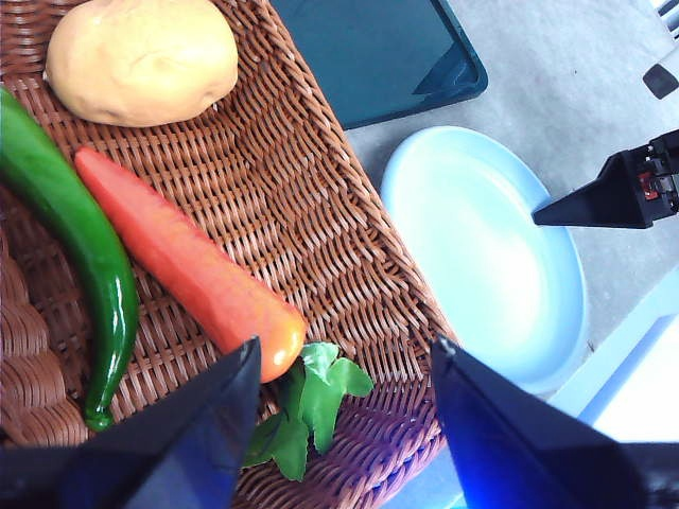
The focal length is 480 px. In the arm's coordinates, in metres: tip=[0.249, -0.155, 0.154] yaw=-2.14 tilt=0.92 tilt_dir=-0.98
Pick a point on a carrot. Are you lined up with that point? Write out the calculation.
Carrot: at (191, 264)
Going straight down, the gripper lands at: (218, 431)
Error right in the picture ≈ -0.029 m
Error up in the picture ≈ 0.068 m
Picture right, in the arm's axes = (cos(yaw), sin(yaw)) = (cos(-2.14), sin(-2.14)) = (-0.539, -0.842)
Picture up, in the arm's axes = (-sin(yaw), cos(yaw)) = (0.842, -0.539)
Move = error right * picture right + error up * picture up = -0.029 * (-0.539, -0.842) + 0.068 * (0.842, -0.539) = (0.073, -0.012) m
New position = tip + move = (0.249, -0.155) + (0.073, -0.012) = (0.322, -0.167) m
Distance to move = sqrt(0.073^2 + (-0.012)^2) = 0.074 m
Lined up (within 0.02 m)? 0.074 >= 0.02, so no
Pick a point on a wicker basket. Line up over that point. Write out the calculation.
Wicker basket: at (318, 202)
Going straight down, the gripper lands at: (218, 431)
Error right in the picture ≈ 0.034 m
Error up in the picture ≈ 0.121 m
Picture right, in the arm's axes = (cos(yaw), sin(yaw)) = (cos(-2.14), sin(-2.14)) = (-0.539, -0.842)
Picture up, in the arm's axes = (-sin(yaw), cos(yaw)) = (0.842, -0.539)
Move = error right * picture right + error up * picture up = 0.034 * (-0.539, -0.842) + 0.121 * (0.842, -0.539) = (0.084, -0.094) m
New position = tip + move = (0.249, -0.155) + (0.084, -0.094) = (0.333, -0.249) m
Distance to move = sqrt(0.084^2 + (-0.094)^2) = 0.126 m
Lined up before the move (within 0.02 m)? 0.126 >= 0.02, so no
